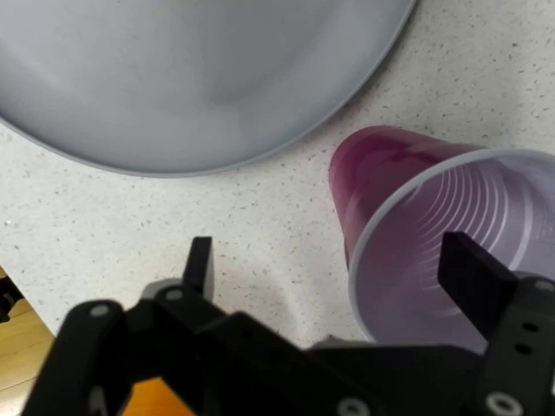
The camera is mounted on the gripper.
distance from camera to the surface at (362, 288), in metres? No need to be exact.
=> 0.16 metres
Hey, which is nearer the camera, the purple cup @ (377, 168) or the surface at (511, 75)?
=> the purple cup @ (377, 168)
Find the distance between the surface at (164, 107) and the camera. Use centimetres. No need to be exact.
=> 23 centimetres
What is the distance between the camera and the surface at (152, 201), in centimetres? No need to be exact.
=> 26 centimetres
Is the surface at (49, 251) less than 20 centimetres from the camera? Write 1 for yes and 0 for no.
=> 0
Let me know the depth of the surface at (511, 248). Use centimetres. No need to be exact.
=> 19 centimetres
